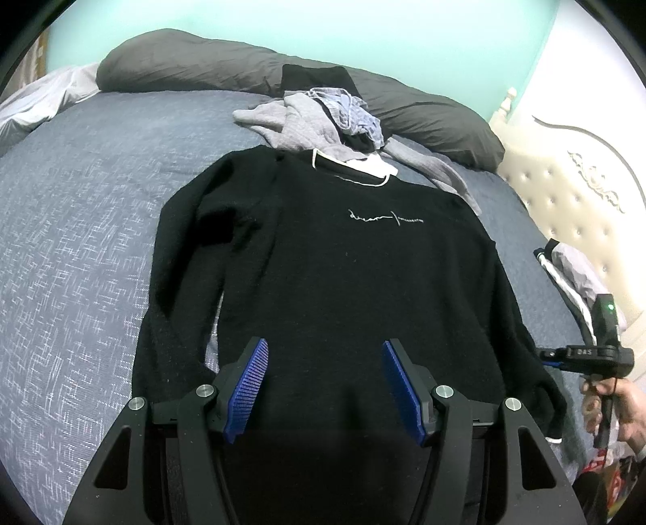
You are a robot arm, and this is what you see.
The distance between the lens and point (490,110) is 37.1 in.
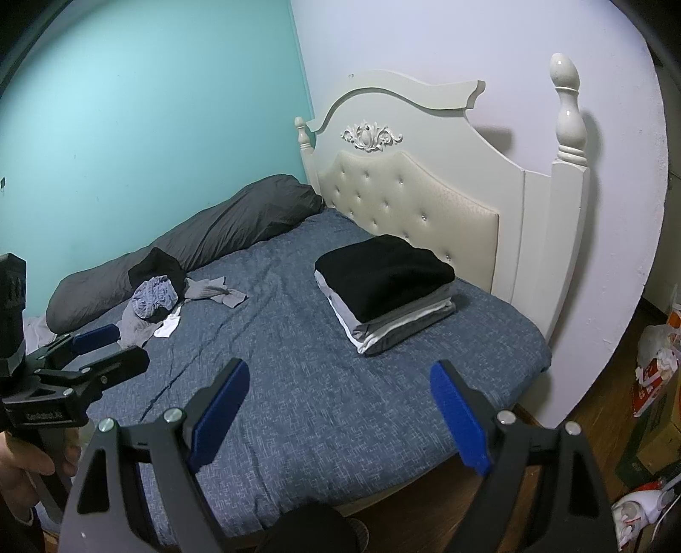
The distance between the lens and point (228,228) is 46.2 in.
